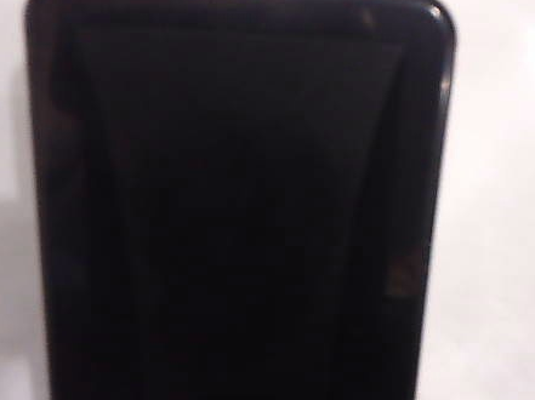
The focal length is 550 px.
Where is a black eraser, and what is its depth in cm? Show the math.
Pixel: (237, 241)
Edges: (39, 238), (432, 238)
Size in pixels = 432 - 39 = 393 px
Physical size: about 4.9 cm
Distance = focal length * physical size / size in pixels = 550 * 4.9 / 393 = 6.9 cm
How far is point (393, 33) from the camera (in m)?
0.065
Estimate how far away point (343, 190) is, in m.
0.069
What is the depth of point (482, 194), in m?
0.126
